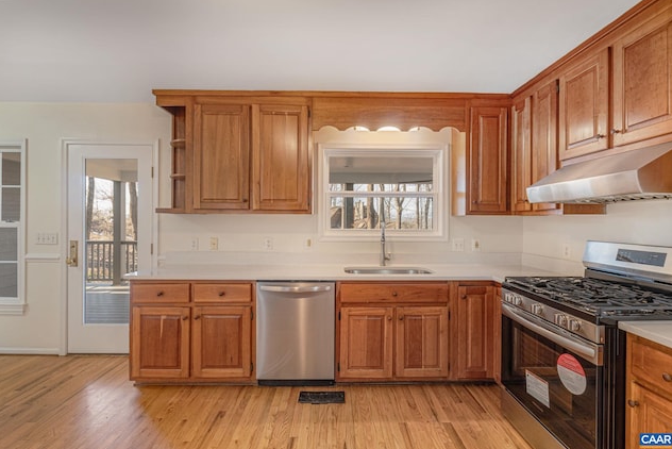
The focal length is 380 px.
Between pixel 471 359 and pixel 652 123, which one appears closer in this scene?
pixel 652 123

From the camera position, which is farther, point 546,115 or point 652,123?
point 546,115

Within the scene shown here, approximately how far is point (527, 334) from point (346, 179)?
2.00 metres

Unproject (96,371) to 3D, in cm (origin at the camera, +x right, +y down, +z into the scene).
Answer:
(-201, 124, 319)

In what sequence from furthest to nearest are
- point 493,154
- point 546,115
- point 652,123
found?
1. point 493,154
2. point 546,115
3. point 652,123

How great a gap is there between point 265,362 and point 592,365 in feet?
6.85

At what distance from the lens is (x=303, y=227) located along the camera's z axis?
350 cm

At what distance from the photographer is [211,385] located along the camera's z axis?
2922mm

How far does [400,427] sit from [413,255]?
1.55 m

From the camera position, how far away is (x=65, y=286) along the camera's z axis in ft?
11.7

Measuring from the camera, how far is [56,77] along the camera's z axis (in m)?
2.91

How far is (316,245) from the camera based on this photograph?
11.5 feet

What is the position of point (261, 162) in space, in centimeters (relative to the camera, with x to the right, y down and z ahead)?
(-62, -52, 315)

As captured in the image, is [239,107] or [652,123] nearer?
[652,123]

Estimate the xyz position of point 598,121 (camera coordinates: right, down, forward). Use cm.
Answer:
(152, -60, 220)

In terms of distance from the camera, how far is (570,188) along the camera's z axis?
2142mm

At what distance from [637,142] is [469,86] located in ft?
4.55

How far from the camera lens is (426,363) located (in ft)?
9.46

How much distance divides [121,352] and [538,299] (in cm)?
353

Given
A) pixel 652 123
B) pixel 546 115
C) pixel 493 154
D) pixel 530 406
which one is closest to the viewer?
pixel 652 123

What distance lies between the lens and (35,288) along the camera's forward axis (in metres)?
3.57

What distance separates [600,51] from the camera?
2180mm

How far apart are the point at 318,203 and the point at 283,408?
171 centimetres
